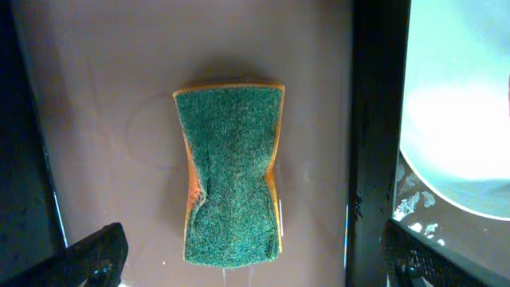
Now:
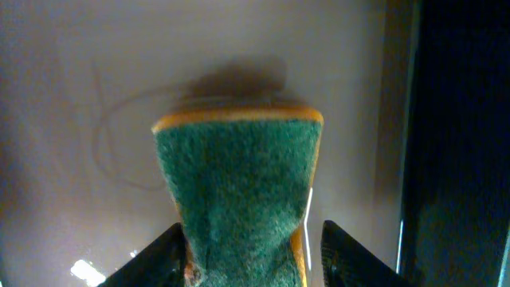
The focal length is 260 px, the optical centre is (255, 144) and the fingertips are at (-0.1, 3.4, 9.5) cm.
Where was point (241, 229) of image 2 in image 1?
[230, 159]
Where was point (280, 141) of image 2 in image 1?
[254, 100]
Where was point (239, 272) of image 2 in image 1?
[229, 190]
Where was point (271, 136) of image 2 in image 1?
[248, 96]
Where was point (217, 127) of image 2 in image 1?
[215, 91]
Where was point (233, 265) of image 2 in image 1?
[225, 187]
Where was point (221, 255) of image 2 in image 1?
[217, 181]
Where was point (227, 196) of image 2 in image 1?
[221, 138]
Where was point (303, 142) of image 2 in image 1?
[269, 101]
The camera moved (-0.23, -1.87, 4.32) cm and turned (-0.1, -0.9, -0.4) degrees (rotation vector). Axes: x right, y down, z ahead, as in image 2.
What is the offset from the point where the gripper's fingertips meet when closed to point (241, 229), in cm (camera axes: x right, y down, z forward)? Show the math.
Same point in image 1: (230, 159)
Lens distortion: small
Without the rotation = (230, 159) rotated by (0.1, 0.9, 0.4) degrees = (234, 158)
Shift in y = 158 - 229 = -71 px
Pixels from centre = 158 - 144 = 14 px
Depth = (focal length * move down - pixels from centre * move ahead) / shift = (260 * (-1.87) - 14 * 4.32) / (-71) = (-486.2 - 60.48) / (-71) = -546.68 / (-71) = 7.7 cm
Right of the camera = (x - centre x) * depth / focal length = (241 - 255) * 7.7 / 260 = -0.4 cm
Down from the camera = (y - centre y) * depth / focal length = (229 - 144) * 7.7 / 260 = 2.5 cm
From the fingertips = (right, down, depth) - fingertips = (-0.4, 2.5, 7.7) - (-0.1, 3.4, 9.5) = (-0.3, -0.9, -1.8) cm
If I closed now, would that point be between the fingertips? maybe
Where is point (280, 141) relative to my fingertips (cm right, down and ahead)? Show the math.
Same point in image 1: (254, 100)
Lens distortion: small
Without the rotation = (254, 100) rotated by (0.1, 0.9, 0.4) degrees = (258, 100)
Shift in y = 100 - 141 = -41 px
Pixels from centre = 100 - 144 = -44 px
Depth = (focal length * move down - pixels from centre * move ahead) / shift = (260 * (-1.87) - (-44) * 4.32) / (-41) = (-486.2 - (-190.08)) / (-41) = -296.12 / (-41) = 7.2 cm
Right of the camera = (x - centre x) * depth / focal length = (280 - 255) * 7.2 / 260 = 0.7 cm
Down from the camera = (y - centre y) * depth / focal length = (141 - 144) * 7.2 / 260 = -0.1 cm
From the fingertips = (right, down, depth) - fingertips = (0.7, -0.1, 7.2) - (-0.1, 3.4, 9.5) = (0.8, -3.5, -2.3) cm
If I closed now, would that point be between the fingertips? no
